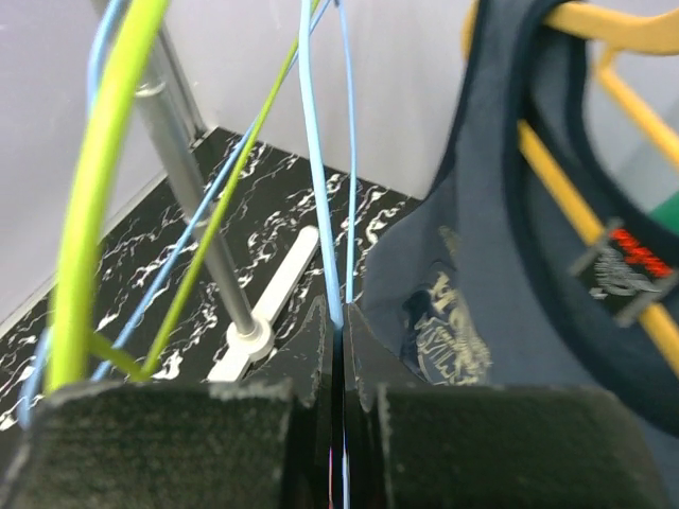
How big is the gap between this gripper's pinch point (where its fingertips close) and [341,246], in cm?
48.9

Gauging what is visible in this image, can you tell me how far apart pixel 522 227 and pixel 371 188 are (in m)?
0.477

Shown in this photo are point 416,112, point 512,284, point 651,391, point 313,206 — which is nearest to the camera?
point 651,391

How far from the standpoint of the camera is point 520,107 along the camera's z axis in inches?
8.86

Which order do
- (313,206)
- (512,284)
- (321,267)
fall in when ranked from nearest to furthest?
(512,284) < (321,267) < (313,206)

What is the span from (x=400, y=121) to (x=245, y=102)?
0.289 meters

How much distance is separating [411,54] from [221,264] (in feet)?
1.109

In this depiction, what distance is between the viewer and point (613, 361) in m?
0.192

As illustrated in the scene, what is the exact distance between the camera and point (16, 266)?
599 millimetres

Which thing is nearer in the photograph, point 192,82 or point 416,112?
point 416,112

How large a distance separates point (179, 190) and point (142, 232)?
0.409 meters

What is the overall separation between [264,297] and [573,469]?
0.553 m

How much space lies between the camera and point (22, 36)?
1.661ft

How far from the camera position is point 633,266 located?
183 mm

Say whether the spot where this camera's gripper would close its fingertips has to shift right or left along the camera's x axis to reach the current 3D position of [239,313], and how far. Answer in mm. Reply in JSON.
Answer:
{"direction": "left", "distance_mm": 115}

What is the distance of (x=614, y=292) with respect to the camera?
0.614ft

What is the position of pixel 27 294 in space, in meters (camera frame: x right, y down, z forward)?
(-0.462, 0.051, 0.598)

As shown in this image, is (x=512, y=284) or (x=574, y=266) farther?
(x=512, y=284)

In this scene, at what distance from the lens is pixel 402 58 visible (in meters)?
0.507

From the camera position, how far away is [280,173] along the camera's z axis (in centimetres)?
72.7

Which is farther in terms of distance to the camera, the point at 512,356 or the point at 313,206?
the point at 313,206

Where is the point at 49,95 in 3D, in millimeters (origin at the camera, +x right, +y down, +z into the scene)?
(-401, -222, 559)

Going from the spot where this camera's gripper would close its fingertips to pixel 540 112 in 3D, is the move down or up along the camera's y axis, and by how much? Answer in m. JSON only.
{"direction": "up", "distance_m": 0.096}

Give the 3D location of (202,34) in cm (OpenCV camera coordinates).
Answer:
(-21.8, -34.6, 63.3)

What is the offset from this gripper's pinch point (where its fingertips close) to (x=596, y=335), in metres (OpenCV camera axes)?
(0.122, 0.017, 0.047)

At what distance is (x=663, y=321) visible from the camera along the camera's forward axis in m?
0.176

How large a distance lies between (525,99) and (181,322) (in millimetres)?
504
